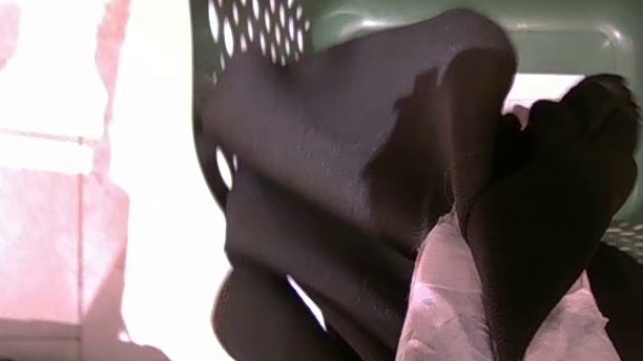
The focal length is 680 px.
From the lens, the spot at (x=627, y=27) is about 61.2 cm away.
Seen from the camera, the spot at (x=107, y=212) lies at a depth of 65.4 cm.
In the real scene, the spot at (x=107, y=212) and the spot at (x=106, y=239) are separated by 2.5 cm, point to point.
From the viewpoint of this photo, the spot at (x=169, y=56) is 66.3 cm away.
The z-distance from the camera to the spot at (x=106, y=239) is 65.2 cm.
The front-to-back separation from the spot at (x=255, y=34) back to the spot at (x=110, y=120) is 18.1 cm.
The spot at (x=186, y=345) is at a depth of 63.7 cm.
